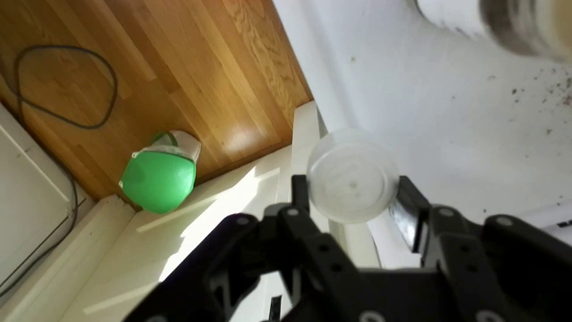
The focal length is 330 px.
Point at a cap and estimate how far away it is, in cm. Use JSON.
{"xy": [352, 179], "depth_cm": 15.6}
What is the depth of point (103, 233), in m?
1.36
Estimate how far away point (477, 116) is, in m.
0.20
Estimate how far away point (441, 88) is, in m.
0.19
